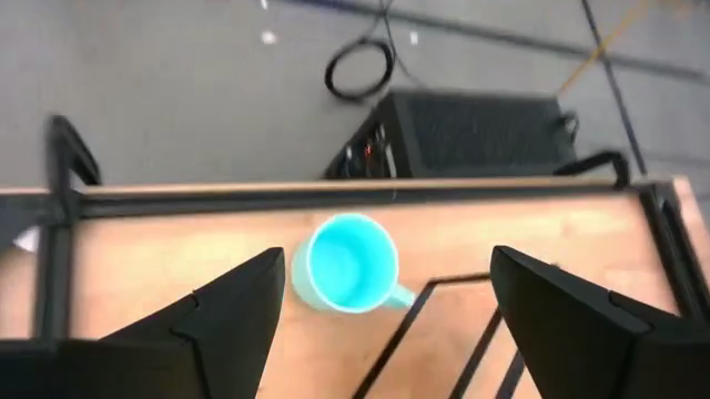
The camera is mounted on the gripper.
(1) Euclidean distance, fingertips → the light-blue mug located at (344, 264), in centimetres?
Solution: Approx. 29.1 cm.
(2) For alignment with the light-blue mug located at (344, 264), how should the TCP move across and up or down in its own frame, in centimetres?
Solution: Left by 2.6 cm and down by 14.3 cm.
